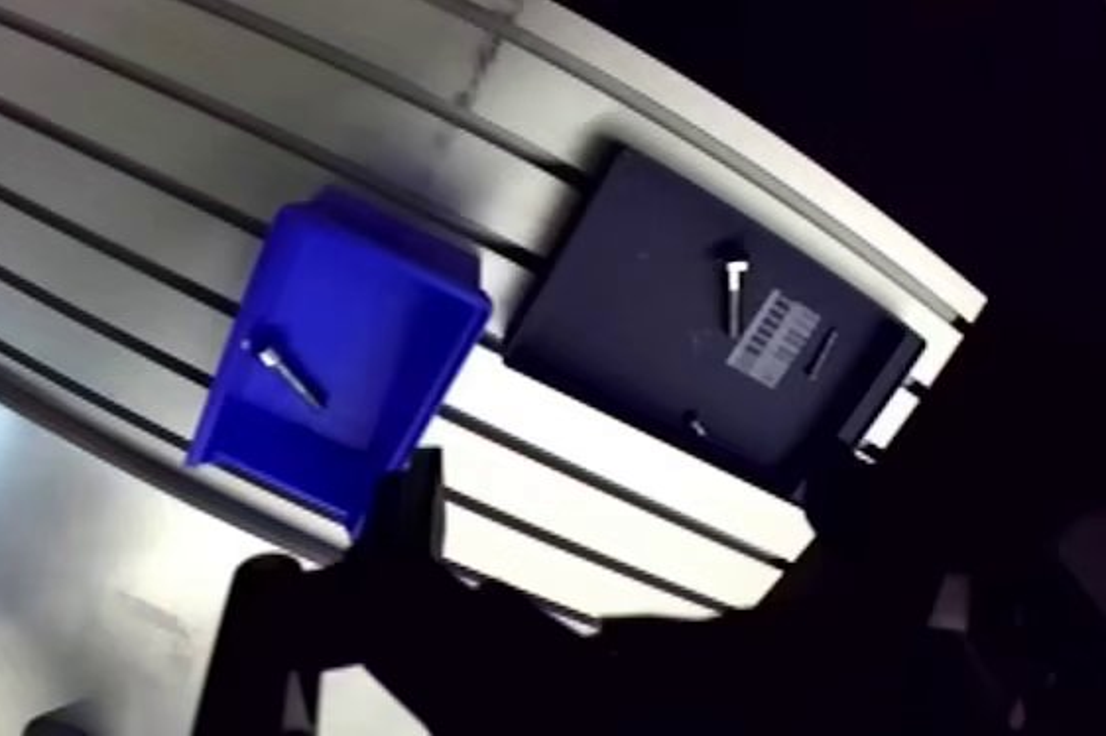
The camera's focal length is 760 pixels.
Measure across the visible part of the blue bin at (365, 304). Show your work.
Actual span ≈ 10.1 cm
Opposite edges: (239, 317), (440, 402)
Apparent span = √((440 − 239)² + (402 − 317)²) = 218 px
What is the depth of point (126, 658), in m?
0.507
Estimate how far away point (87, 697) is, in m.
0.531
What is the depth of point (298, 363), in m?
0.416
